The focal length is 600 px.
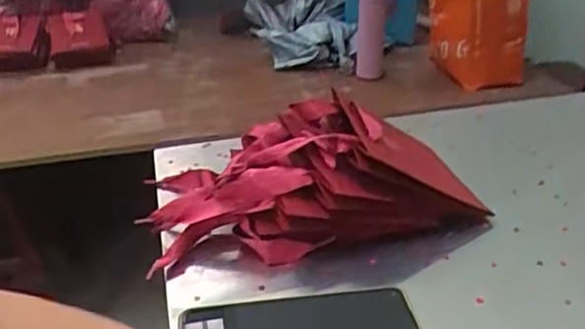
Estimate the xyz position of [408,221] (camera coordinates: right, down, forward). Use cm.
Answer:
(9.9, 4.9, 51.4)

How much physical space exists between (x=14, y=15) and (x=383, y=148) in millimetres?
1305

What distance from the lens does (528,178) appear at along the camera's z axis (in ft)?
1.95

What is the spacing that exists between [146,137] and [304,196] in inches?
31.38

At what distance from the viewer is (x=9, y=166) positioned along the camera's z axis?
4.132 ft

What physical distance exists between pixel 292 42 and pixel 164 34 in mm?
391

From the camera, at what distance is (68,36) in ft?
4.80

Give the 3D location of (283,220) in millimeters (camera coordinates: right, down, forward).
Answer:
(-7, 45, 479)

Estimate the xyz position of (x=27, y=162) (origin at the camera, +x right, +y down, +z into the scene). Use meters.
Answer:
(-0.558, -0.005, 1.258)

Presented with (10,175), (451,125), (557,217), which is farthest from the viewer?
(10,175)

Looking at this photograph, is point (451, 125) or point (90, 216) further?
point (90, 216)

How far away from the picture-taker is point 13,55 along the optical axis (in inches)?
63.14

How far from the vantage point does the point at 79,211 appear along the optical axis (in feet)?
4.43

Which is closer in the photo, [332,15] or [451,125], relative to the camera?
[451,125]

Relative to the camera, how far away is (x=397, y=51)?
1601 mm

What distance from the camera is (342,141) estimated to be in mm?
509

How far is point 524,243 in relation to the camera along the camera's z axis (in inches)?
20.04

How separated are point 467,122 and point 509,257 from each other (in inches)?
10.27

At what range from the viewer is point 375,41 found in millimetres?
1697

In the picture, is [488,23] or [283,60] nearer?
[488,23]

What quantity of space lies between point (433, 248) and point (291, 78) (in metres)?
1.24

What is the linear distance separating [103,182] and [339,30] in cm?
88.0

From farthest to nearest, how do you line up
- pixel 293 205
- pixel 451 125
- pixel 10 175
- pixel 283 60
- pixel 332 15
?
pixel 332 15 > pixel 283 60 > pixel 10 175 > pixel 451 125 > pixel 293 205
